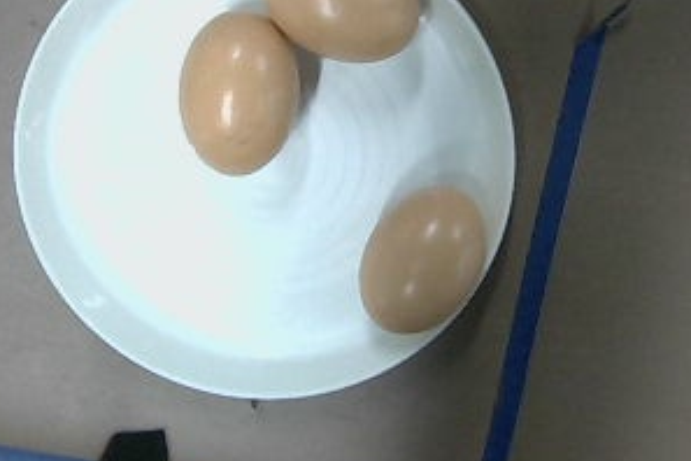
Which item is narrower across in real life, the white plate near 219,280 or the tan egg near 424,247?
[1] the tan egg
[2] the white plate
[1]

Locate the tan egg first; is the white plate near 219,280 on its left or right side in the image?
[1] right
[2] left
[2]

